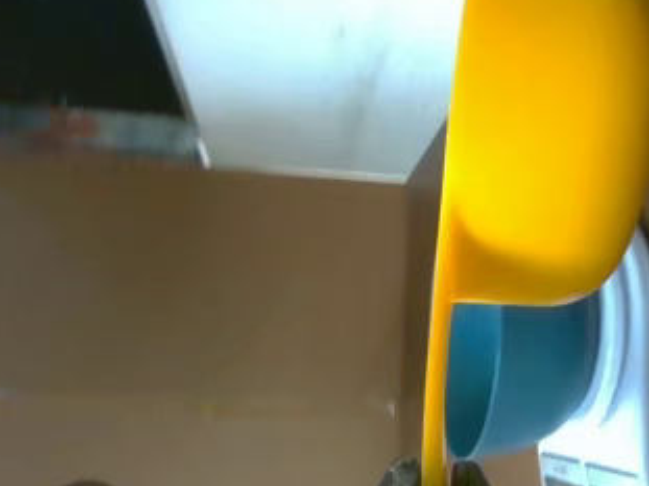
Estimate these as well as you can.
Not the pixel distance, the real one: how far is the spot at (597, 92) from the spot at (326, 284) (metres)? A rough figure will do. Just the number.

1.1

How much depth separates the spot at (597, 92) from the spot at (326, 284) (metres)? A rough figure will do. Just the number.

1.1

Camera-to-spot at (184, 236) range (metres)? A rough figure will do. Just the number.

1.2

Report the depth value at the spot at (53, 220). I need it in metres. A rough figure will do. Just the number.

1.2

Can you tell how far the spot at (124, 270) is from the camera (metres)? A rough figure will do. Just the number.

1.2

